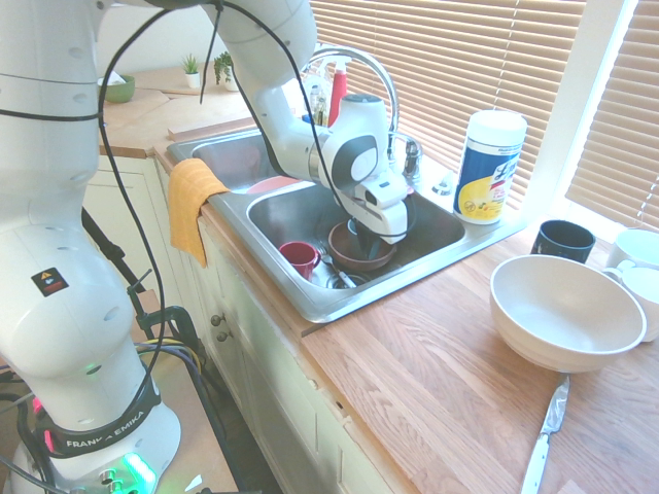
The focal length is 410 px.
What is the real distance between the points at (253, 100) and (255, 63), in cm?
11.3
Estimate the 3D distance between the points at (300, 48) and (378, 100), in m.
0.237
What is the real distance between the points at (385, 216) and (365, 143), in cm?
14.4
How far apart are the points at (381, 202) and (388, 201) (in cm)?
1.4
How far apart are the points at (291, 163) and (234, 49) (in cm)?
22.2
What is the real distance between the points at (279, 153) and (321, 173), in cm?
8.8
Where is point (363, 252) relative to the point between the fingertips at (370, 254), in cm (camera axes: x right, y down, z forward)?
-1.4, -0.5, -0.5
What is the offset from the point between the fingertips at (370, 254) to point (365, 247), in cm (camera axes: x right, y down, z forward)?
-1.2, -1.6, -1.2
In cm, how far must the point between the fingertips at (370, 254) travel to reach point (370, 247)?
4.5
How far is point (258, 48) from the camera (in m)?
0.449
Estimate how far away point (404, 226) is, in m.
0.753
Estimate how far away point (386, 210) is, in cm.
72.8
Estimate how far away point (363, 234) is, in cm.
86.2
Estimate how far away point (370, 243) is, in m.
0.848
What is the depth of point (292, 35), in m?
0.444
